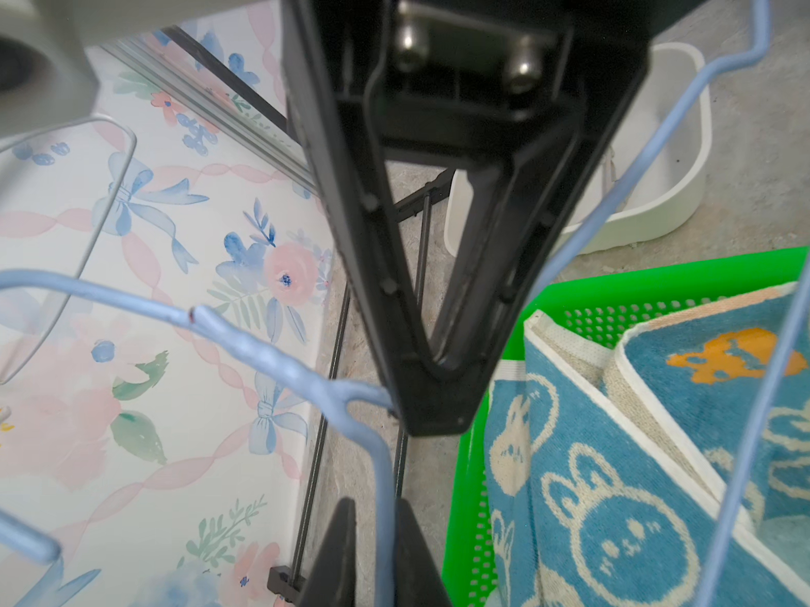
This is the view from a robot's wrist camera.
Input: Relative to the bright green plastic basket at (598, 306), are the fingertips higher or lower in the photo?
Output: Lower
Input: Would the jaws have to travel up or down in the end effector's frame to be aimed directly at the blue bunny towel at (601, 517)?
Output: Down
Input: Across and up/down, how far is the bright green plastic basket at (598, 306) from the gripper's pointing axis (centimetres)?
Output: 15.9 centimetres to the right, 2.0 centimetres down
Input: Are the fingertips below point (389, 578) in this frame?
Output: No
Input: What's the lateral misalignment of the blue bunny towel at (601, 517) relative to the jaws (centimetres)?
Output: 10.8 centimetres to the right
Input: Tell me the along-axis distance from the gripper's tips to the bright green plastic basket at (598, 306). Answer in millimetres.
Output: Around 165 millimetres
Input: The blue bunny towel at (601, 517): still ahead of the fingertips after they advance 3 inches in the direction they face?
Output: No
